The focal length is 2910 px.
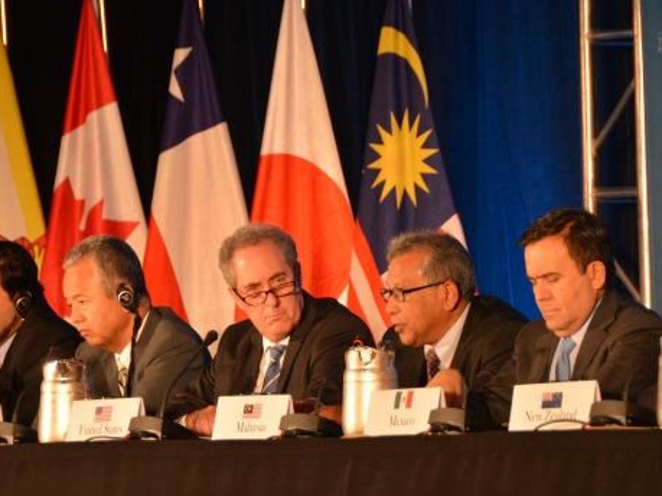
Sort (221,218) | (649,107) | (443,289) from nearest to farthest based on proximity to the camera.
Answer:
(443,289) → (649,107) → (221,218)

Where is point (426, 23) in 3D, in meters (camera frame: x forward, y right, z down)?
(12.21, 0.40, -0.94)

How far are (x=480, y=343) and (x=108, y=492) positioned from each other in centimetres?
192

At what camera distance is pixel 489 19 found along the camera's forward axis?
1197cm

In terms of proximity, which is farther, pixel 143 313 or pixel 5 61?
pixel 5 61

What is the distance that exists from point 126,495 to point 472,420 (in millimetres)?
856

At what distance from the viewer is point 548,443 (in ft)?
16.9

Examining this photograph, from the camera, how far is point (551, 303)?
7185mm

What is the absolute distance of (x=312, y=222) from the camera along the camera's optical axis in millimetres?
12120

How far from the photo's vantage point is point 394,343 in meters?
8.54

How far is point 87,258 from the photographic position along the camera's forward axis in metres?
8.94

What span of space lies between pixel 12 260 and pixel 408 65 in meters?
2.80

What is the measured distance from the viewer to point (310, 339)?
8270mm

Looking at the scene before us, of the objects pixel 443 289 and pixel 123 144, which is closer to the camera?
pixel 443 289

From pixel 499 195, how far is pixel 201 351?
11.6ft

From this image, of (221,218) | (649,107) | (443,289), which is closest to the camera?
(443,289)

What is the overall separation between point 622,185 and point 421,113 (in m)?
0.88

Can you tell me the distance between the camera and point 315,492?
5.69m

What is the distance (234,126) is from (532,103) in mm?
1725

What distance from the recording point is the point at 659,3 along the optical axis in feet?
34.3

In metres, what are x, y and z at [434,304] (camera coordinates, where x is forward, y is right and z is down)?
(8.09, 0.29, 0.16)

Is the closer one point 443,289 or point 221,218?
point 443,289

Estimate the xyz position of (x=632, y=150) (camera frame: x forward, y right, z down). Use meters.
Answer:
(11.46, 1.19, -0.38)
